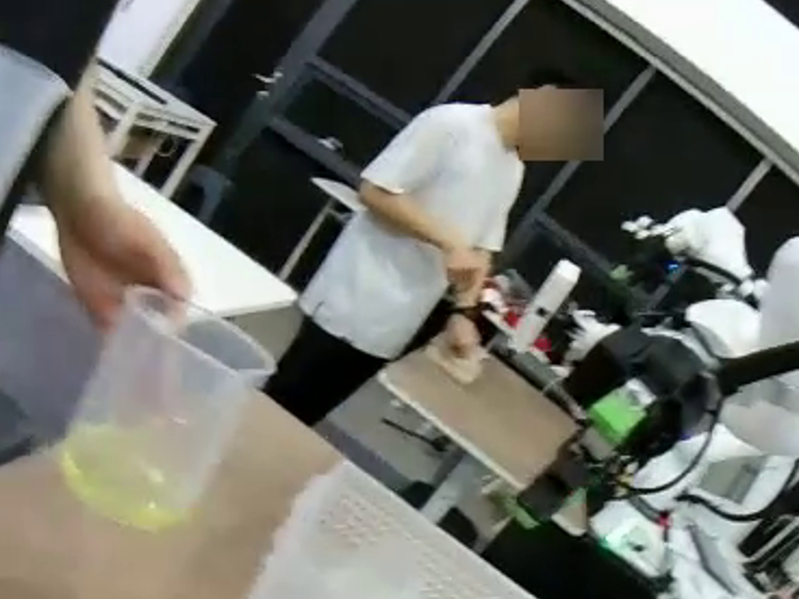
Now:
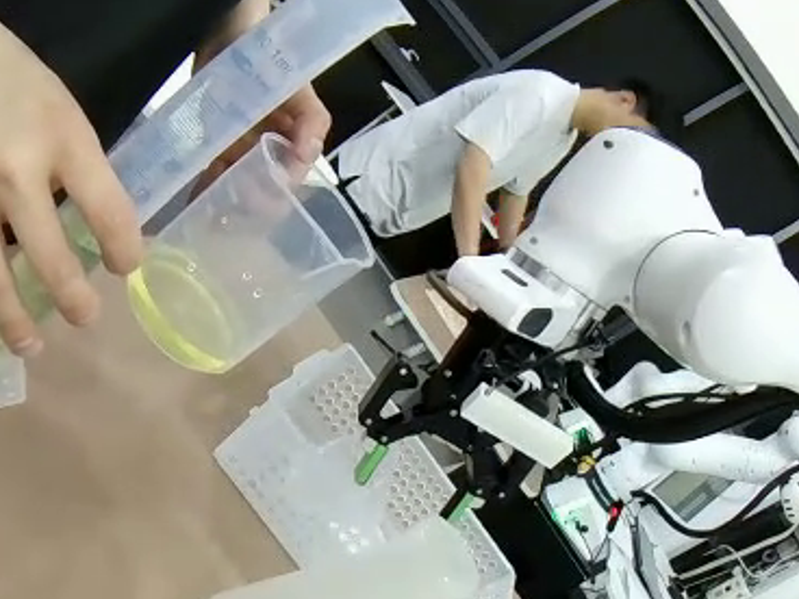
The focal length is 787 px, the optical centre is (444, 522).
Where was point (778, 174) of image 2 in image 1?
[713, 142]
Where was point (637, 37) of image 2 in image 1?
[536, 57]
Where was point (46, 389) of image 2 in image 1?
out of view
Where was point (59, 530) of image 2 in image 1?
out of view
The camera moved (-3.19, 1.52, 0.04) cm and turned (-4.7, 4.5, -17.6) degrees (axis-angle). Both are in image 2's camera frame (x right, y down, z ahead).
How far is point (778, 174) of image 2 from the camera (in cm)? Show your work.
In image 1: (713, 142)
Lens distortion: too large to triangulate
Depth ≈ 374.5 cm
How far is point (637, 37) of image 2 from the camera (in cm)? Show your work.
In image 1: (536, 57)
Lens distortion: too large to triangulate
Depth ≈ 360.9 cm
